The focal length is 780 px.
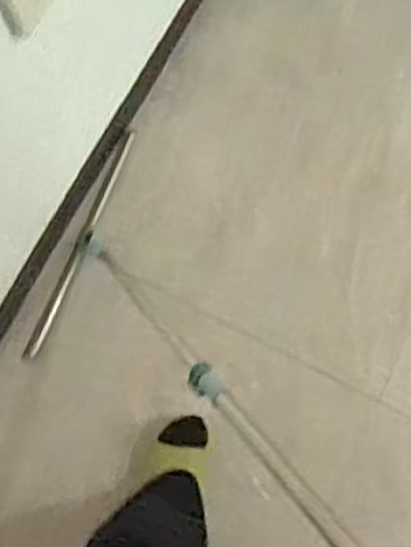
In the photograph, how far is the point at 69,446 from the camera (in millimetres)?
1401

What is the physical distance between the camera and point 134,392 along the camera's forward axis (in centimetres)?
141.0

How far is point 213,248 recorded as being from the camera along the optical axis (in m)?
1.447

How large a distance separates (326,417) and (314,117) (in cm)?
55.5

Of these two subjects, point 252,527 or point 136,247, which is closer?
point 252,527

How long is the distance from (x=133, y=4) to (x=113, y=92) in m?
0.161

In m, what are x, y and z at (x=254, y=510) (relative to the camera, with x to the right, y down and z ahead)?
(0.078, 0.380, 1.300)

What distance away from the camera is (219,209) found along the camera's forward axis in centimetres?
145.8

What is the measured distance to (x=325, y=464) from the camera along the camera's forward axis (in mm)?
1358

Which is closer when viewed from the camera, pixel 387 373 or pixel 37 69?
pixel 37 69

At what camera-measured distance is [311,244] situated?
1.427 meters

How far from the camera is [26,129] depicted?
125.9 centimetres

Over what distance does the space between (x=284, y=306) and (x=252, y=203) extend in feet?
0.653

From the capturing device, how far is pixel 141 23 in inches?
54.89

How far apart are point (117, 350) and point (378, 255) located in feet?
1.640

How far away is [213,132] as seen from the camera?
1.486 m

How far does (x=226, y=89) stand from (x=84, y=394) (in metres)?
0.634

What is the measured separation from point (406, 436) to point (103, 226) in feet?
2.117

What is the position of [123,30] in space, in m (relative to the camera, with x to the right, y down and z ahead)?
(-0.145, -0.431, 1.362)

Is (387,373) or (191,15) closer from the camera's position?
(387,373)

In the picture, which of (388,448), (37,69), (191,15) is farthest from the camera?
(191,15)

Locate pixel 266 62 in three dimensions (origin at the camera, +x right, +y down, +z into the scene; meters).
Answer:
(0.121, -0.418, 1.523)

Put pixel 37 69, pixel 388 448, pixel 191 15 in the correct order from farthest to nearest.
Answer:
pixel 191 15 > pixel 388 448 > pixel 37 69
